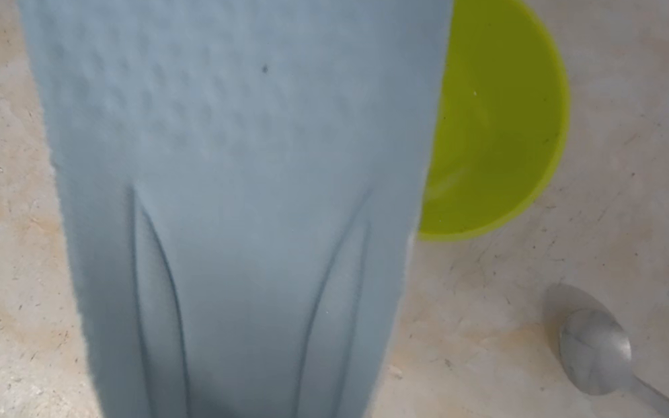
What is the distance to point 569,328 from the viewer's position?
0.248 meters

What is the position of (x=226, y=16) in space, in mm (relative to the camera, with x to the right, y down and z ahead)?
(-14, -23, 56)

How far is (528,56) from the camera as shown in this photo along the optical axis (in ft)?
0.744

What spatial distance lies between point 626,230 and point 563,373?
78 millimetres

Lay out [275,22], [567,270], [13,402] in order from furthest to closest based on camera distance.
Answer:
1. [567,270]
2. [13,402]
3. [275,22]

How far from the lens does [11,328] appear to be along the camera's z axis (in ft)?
0.698

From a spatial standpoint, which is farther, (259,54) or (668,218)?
(668,218)

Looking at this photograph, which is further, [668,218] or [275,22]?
[668,218]

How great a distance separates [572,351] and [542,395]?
1.20 inches

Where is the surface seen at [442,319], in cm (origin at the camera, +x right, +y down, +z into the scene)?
(5.3, 5.5, 25.6)

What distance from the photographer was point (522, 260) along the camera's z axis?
0.267m

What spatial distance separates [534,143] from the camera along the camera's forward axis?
0.746 feet

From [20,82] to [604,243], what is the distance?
1.075 ft

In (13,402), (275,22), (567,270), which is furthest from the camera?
(567,270)

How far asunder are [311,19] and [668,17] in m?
0.302

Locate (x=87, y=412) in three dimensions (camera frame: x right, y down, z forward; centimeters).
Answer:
(-13.1, 10.1, 21.7)

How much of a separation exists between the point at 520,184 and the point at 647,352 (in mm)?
124

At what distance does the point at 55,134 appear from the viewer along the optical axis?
0.177 feet

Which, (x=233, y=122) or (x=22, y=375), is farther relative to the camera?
(x=22, y=375)

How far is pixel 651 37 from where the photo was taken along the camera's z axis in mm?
288

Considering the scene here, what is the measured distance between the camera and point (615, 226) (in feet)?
0.909

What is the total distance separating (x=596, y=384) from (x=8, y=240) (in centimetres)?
31.4

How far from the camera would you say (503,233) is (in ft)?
0.872
